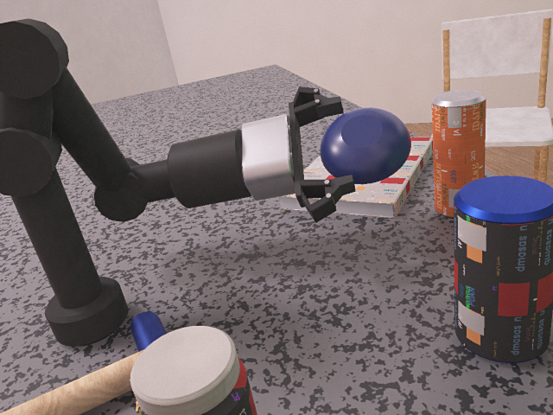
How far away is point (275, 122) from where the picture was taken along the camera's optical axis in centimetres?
47.8

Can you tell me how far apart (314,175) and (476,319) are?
0.36 meters

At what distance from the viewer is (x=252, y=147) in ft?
1.54

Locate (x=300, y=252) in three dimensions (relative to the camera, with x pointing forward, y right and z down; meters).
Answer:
(0.531, 0.026, 0.050)

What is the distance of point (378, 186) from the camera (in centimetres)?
60.5

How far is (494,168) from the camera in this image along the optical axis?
2663 mm

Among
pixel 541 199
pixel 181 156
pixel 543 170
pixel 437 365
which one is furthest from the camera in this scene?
pixel 543 170

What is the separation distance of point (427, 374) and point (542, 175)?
172.2 centimetres

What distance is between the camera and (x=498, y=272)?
313mm

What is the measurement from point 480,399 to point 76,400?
28.9 cm

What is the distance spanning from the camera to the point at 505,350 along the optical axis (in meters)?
0.34

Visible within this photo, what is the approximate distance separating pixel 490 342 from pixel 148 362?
9.28 inches

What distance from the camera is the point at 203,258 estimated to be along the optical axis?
0.56 metres

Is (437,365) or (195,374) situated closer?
(195,374)

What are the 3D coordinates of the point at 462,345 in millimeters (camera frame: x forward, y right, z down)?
(370, 143, 106)

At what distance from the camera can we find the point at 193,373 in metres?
0.24

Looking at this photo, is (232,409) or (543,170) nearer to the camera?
(232,409)
